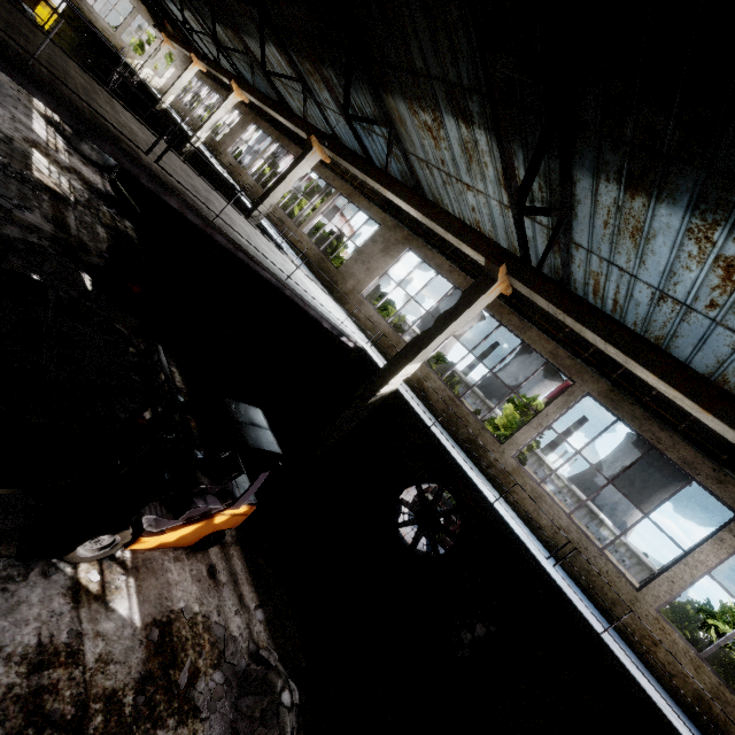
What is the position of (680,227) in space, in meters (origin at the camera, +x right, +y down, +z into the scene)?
(5.19, -2.32, 6.10)

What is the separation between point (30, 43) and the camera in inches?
201

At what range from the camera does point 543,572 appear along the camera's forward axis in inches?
268

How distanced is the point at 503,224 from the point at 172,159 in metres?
8.84

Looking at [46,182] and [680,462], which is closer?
[680,462]

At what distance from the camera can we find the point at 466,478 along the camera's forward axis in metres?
8.02

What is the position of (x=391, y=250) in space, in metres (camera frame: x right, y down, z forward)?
(0.94, -4.65, 14.65)

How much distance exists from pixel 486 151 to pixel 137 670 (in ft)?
37.7

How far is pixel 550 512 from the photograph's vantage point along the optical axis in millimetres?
9102

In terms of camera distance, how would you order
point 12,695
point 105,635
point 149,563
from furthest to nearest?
point 149,563
point 105,635
point 12,695

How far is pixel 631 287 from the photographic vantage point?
8320mm

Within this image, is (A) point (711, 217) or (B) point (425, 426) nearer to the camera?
(A) point (711, 217)

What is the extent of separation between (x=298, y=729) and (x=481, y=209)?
41.8 ft

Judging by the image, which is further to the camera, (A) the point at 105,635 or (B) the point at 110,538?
(B) the point at 110,538

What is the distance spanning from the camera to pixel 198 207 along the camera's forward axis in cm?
598

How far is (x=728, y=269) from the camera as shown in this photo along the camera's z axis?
594 centimetres

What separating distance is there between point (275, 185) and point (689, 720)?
18.6 meters

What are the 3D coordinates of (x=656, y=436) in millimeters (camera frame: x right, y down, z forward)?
(6803, 1637, 8656)

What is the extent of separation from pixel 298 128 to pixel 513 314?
11.9 m

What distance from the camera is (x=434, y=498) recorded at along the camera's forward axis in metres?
10.5

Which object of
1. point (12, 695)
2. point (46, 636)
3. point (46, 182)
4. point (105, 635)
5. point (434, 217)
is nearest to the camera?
point (12, 695)

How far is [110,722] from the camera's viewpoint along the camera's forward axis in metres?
3.91

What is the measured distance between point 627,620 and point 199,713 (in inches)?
328
